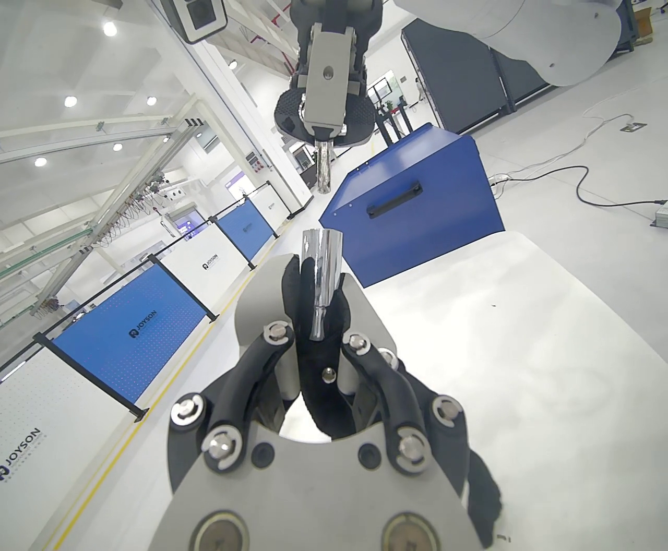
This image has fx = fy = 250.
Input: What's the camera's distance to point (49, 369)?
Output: 208.5 centimetres
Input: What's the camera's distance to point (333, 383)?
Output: 10.7 centimetres
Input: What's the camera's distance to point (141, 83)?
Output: 417.4 centimetres
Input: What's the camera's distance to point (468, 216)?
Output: 60.5 centimetres
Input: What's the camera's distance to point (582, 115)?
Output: 204.7 centimetres
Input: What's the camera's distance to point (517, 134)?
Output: 257.6 centimetres
